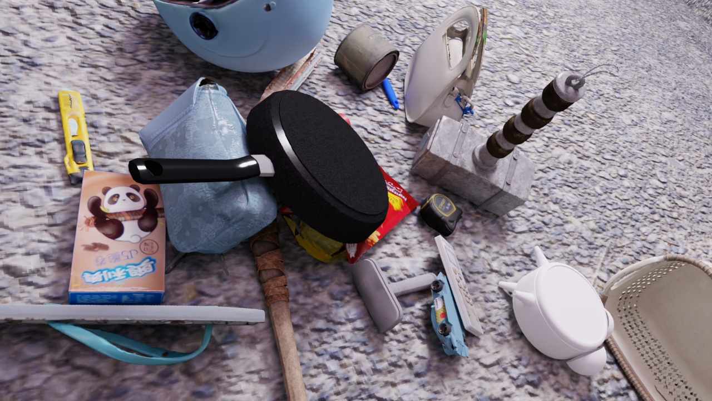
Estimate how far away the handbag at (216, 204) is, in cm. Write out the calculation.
Endpoints: (176, 98), (234, 247)
Physical size ≈ 17.9 cm
Size in the image = √((234 - 176)² + (247 - 98)²) = 160 px
Focal length ≈ 510 px
Distance = focal length × physical size / size in the image = 510 × 17.9 / 160 = 57.1 cm
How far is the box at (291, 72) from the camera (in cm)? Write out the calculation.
Endpoints: (262, 100), (314, 48)
Physical size ≈ 11.6 cm
Size in the image = √((314 - 262)² + (100 - 48)²) = 74 px
Distance = focal length × physical size / size in the image = 510 × 11.6 / 74 = 79.9 cm
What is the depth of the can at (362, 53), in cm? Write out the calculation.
Endpoints: (345, 36), (386, 77)
Physical size ≈ 10.0 cm
Size in the image = √((386 - 345)² + (77 - 36)²) = 58 px
Distance = focal length × physical size / size in the image = 510 × 10.0 / 58 = 87.9 cm
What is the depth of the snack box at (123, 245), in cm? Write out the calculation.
Endpoints: (117, 173), (117, 304)
Physical size ≈ 14.1 cm
Size in the image = 304 - 173 = 131 px
Distance = focal length × physical size / size in the image = 510 × 14.1 / 131 = 54.9 cm
